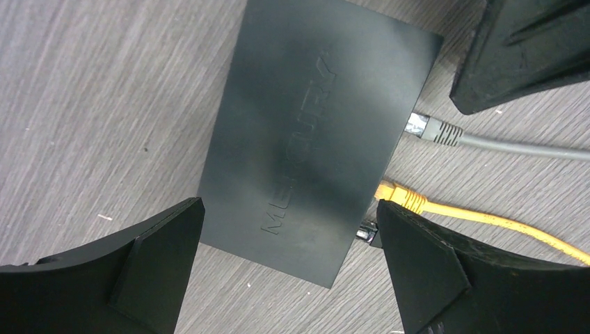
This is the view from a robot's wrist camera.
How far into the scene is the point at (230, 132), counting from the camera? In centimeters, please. Around 16.8 centimeters.
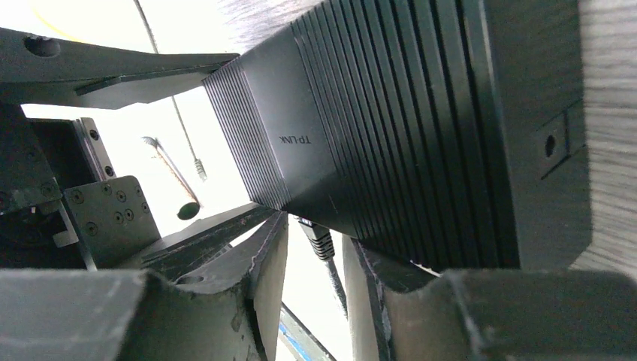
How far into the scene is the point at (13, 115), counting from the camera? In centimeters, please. Around 11.9 centimeters.
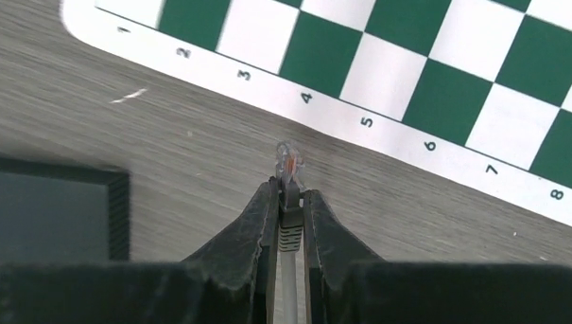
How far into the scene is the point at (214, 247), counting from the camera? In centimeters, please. Around 9.1 centimeters.
